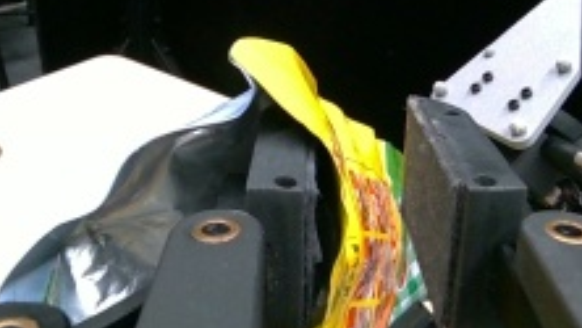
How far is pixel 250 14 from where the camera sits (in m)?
1.225

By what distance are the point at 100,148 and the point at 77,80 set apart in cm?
15.3

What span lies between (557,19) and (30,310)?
0.620 feet

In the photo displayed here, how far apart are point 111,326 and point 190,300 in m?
0.013

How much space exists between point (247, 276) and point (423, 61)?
3.250 feet

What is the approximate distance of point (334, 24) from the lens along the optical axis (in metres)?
1.096

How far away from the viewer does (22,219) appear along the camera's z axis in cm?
46.1

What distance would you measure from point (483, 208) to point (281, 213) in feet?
0.095

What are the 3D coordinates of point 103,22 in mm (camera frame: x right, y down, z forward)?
(-506, -385, 1560)

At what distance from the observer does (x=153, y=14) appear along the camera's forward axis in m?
1.441

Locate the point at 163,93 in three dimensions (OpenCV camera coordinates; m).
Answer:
(-0.146, -0.082, 0.667)

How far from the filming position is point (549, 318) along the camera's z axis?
0.215ft

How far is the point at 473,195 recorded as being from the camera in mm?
80

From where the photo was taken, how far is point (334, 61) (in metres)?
1.129

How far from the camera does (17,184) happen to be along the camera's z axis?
496mm

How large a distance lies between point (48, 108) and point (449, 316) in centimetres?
59.6

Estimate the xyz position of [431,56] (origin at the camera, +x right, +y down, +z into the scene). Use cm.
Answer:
(25.0, -19.1, 99.3)

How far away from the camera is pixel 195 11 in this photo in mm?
1332
